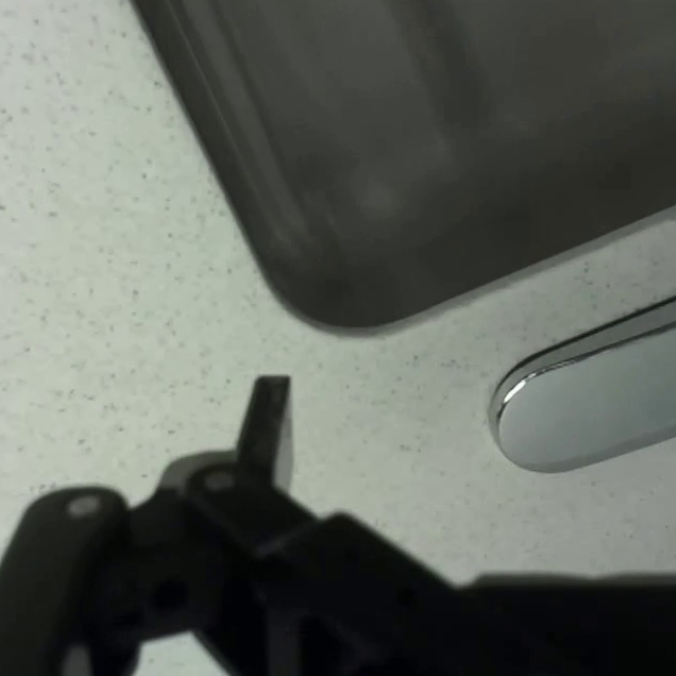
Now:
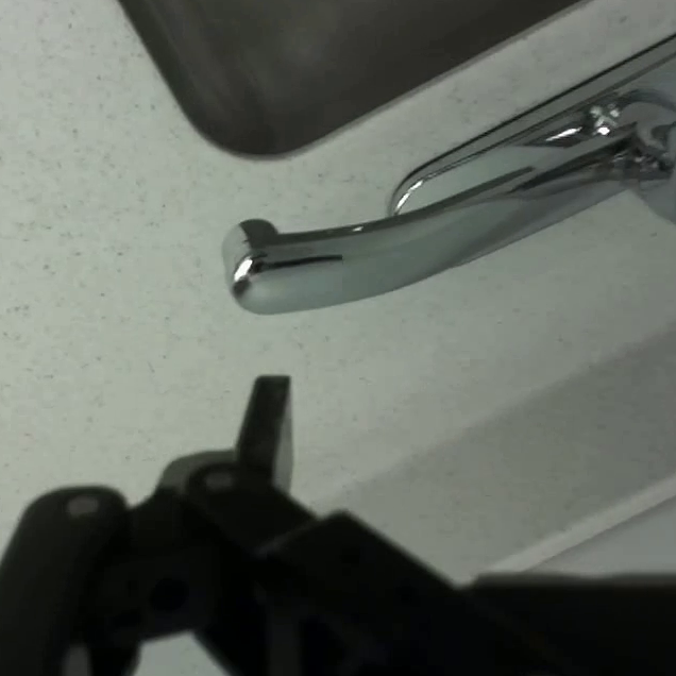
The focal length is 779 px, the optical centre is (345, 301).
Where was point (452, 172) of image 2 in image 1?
[578, 364]
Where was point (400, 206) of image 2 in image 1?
[509, 397]
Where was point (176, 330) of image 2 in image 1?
hidden
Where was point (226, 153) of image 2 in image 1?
[308, 325]
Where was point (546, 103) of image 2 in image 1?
out of view
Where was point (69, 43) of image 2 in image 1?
[141, 194]
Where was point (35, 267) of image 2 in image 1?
[68, 441]
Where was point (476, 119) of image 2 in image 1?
[606, 305]
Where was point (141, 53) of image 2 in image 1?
[224, 210]
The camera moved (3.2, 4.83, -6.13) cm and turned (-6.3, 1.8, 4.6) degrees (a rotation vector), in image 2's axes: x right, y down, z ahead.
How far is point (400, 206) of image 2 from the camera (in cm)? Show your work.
In image 1: (509, 397)
Lens distortion: small
Corrected for the turn = (509, 397) rotated by (6.3, -1.8, -4.6) degrees = (486, 298)
Shift in y = 298 - 206 = 92 px
Pixels from centre = 298 - 301 = -3 px
Depth = (focal length * move down - pixels from centre * move ahead) / shift = (779 * 4.83 - (-3) * (-6.13)) / 92 = (3762.57 - 18.39) / 92 = 3744.18 / 92 = 40.7 cm
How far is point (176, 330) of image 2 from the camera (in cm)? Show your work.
In image 1: hidden, so can't triangulate
Depth by eye: about 41.5 cm
